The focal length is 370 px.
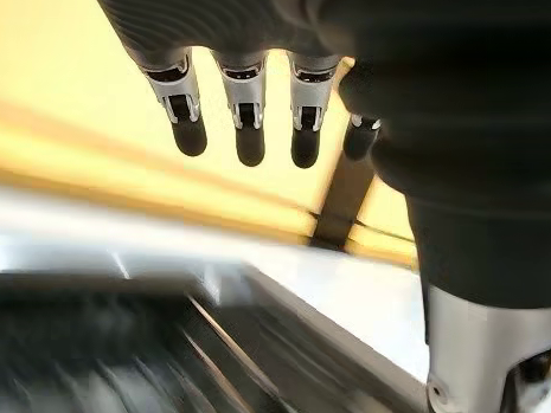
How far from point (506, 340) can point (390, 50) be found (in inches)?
2.11

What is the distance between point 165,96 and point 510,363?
0.138 metres

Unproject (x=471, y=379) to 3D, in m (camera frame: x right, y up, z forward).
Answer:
(0.040, -0.035, 0.073)

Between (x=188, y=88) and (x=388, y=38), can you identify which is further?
(x=188, y=88)

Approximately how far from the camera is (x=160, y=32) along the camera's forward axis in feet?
0.286

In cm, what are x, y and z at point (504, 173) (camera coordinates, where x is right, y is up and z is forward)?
(3.2, 0.4, 5.4)

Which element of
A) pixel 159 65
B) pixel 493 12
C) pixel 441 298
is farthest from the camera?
pixel 159 65

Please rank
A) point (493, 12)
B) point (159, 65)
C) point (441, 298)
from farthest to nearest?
1. point (159, 65)
2. point (441, 298)
3. point (493, 12)

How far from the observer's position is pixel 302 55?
11.4cm

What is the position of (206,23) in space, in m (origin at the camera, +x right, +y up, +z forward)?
(-0.014, 0.038, 0.082)

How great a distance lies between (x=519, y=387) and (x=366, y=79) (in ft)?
0.213

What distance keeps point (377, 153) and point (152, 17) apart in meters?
0.055

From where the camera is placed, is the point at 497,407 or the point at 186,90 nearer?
the point at 497,407

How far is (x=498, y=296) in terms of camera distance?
6.3cm

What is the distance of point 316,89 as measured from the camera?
0.156m

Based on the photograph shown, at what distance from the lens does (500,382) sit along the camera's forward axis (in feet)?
0.231

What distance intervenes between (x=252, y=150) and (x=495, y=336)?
150 mm

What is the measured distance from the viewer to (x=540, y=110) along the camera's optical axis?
48 mm

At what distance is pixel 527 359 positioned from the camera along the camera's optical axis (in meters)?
0.067

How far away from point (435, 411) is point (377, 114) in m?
0.069

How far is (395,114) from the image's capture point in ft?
0.195

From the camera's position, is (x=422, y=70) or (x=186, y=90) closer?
(x=422, y=70)

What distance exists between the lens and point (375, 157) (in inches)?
2.71
